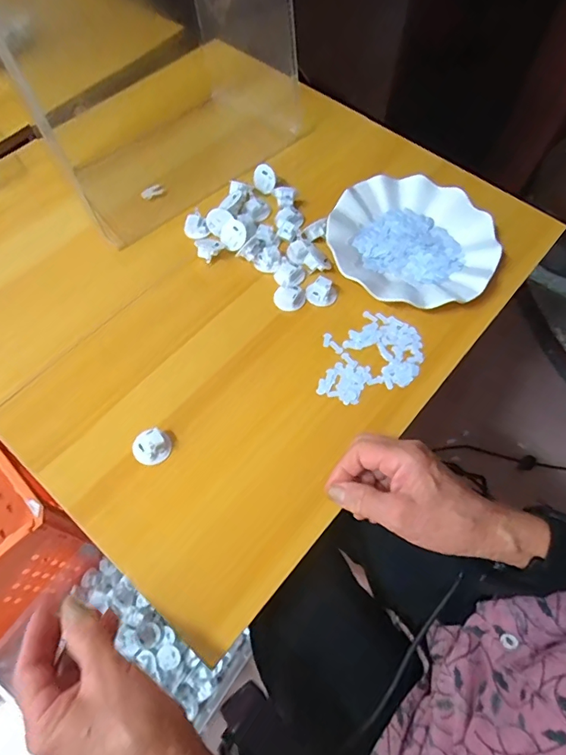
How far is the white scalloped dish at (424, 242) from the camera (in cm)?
52.4
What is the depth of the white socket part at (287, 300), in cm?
49.3
